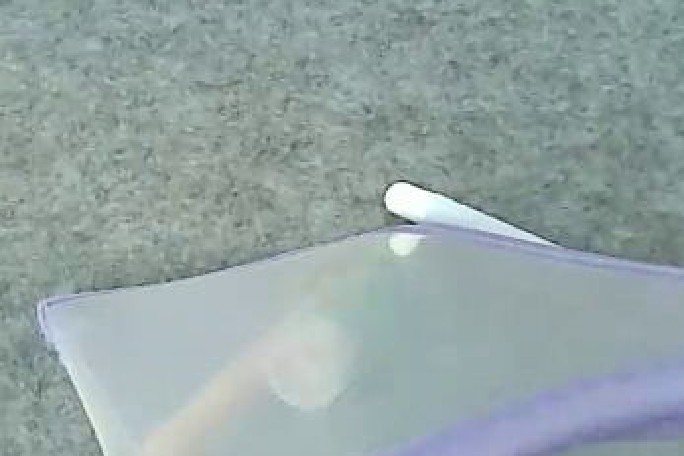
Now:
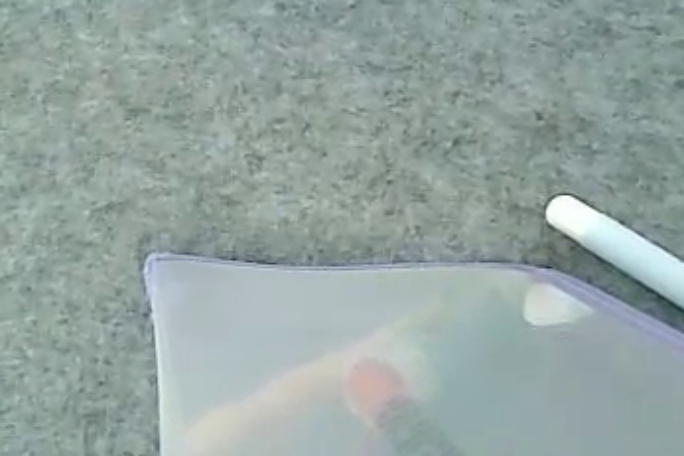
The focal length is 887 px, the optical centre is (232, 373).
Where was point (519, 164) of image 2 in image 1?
[355, 159]
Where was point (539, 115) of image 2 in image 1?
[367, 109]
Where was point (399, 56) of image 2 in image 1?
[226, 71]
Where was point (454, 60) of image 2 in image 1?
[280, 67]
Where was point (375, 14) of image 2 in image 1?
[198, 34]
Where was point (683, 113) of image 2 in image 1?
[501, 87]
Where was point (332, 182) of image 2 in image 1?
[179, 203]
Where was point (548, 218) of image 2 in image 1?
[389, 205]
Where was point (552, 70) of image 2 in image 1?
[374, 63]
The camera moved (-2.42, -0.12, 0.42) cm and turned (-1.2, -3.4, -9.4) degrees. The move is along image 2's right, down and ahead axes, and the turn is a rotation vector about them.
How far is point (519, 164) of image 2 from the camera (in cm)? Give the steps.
Same point in image 1: (355, 159)
Lens distortion: small
With the camera's turn undone = (355, 159) rotated by (1.2, 3.4, 9.4) degrees = (445, 165)
Disparity in x = 445 - 519 = -74 px
Pixels from centre = 445 - 232 = 213 px
Depth = (focal length · move right - pixels from centre · move ahead) / disparity = (887 · (-2.42) - 213 · 0.42) / (-74) = (-2146.54 - 89.46) / (-74) = -2236 / (-74) = 30.2 cm
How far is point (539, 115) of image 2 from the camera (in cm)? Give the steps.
Same point in image 1: (367, 109)
Lens distortion: small
With the camera's turn undone = (367, 109) rotated by (1.2, 3.4, 9.4) degrees = (466, 116)
Disparity in x = 466 - 539 = -73 px
Pixels from centre = 466 - 232 = 234 px
Depth = (focal length · move right - pixels from centre · move ahead) / disparity = (887 · (-2.42) - 234 · 0.42) / (-73) = (-2146.54 - 98.28) / (-73) = -2244.82 / (-73) = 30.8 cm
